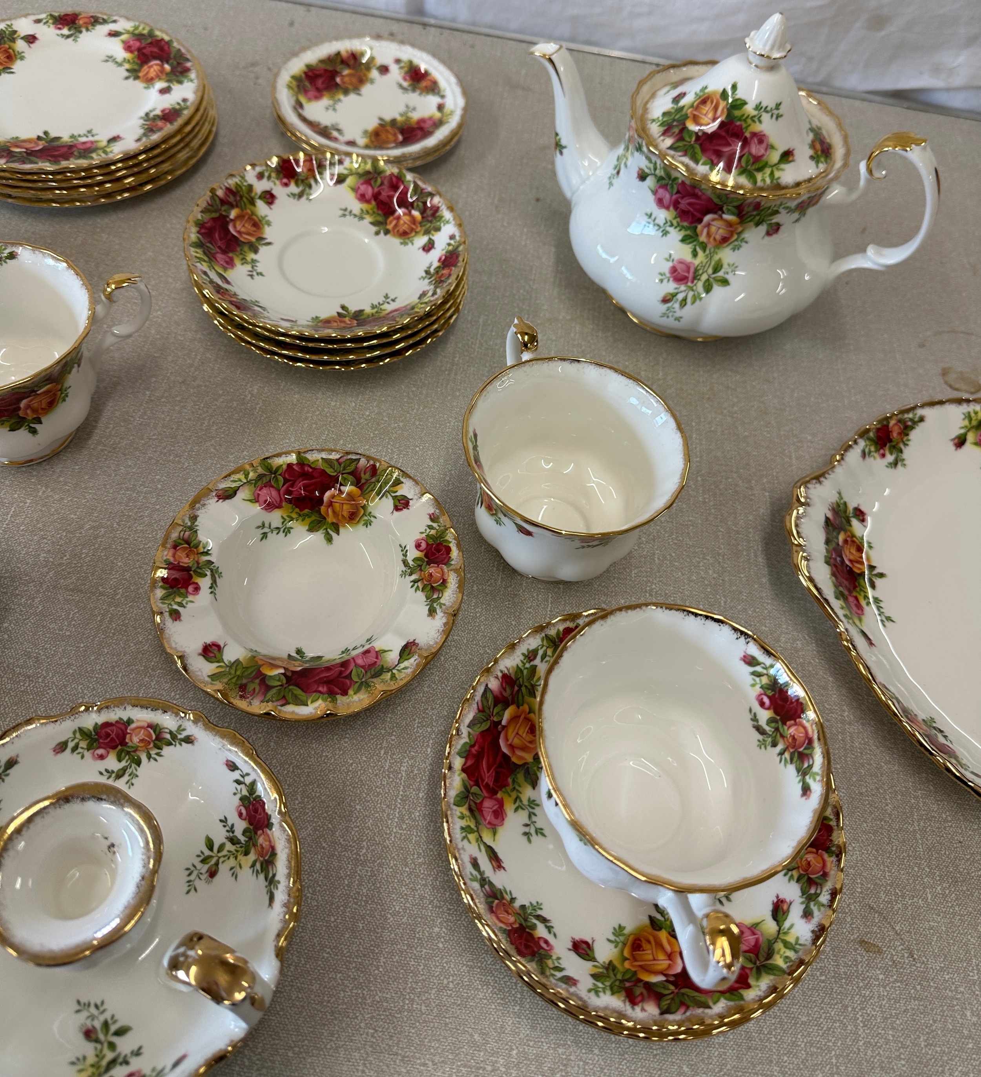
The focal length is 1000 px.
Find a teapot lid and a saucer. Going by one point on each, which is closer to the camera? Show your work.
Teapot lid: at (742, 122), depth ≈ 43.1 cm
Saucer: at (591, 918), depth ≈ 35.2 cm
Depths: 35.2 < 43.1
Closer: saucer
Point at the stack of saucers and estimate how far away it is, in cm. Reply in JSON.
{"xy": [326, 260], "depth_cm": 50.9}
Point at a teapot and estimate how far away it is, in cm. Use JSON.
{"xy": [718, 192], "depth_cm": 43.3}
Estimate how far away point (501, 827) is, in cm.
36.2
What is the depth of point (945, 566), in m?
0.455
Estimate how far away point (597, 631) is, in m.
0.358
